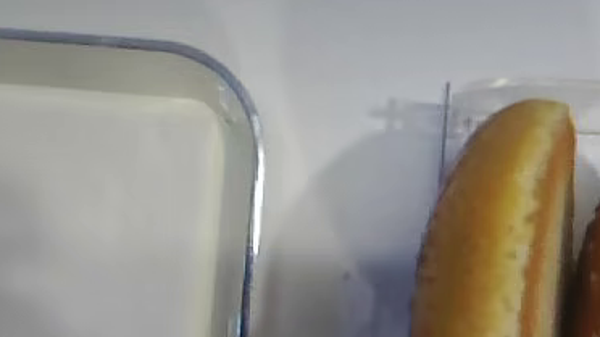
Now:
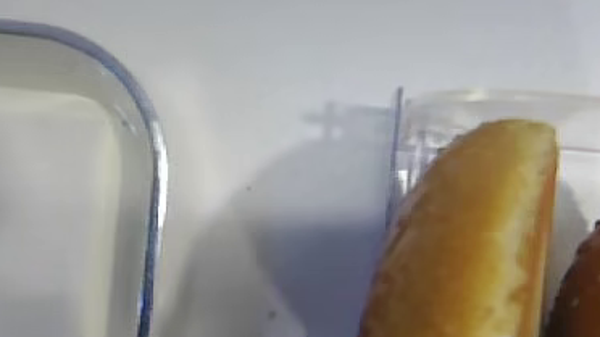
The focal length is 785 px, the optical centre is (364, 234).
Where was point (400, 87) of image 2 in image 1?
[448, 82]
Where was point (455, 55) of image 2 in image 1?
[496, 59]
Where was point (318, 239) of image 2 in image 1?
[383, 214]
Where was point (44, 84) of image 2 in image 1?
[164, 92]
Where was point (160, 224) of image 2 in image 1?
[259, 198]
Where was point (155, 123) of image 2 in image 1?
[255, 116]
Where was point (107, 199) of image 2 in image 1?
[213, 183]
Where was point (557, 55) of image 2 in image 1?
[582, 57]
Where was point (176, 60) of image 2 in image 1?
[267, 70]
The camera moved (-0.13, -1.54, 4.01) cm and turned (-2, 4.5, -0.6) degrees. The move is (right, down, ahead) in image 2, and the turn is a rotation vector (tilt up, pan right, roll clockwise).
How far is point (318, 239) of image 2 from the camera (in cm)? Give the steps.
Same point in image 1: (383, 214)
Lens distortion: small
Corrected for the turn = (383, 214) rotated by (2, -4.5, 0.6) degrees = (322, 186)
Shift in y = 186 − 239 = -53 px
Pixels from centre = 186 − 234 = -48 px
Depth = (focal length × move down − pixels from centre × move ahead) / shift = (785 × (-1.54) − (-48) × 4.01) / (-53) = (-1208.9 − (-192.48)) / (-53) = -1016.42 / (-53) = 19.2 cm
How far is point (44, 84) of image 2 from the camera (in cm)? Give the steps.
Same point in image 1: (164, 92)
Lens distortion: small
Corrected for the turn = (164, 92) rotated by (2, -4.5, 0.6) degrees = (97, 57)
Shift in x = 97 − 44 = 53 px
Pixels from centre = 97 − 364 = -267 px
Depth = (focal length × move right − pixels from centre × move ahead) / shift = (785 × (-0.13) − (-267) × 4.01) / 53 = (-102.05 − (-1070.67)) / 53 = 968.62 / 53 = 18.3 cm
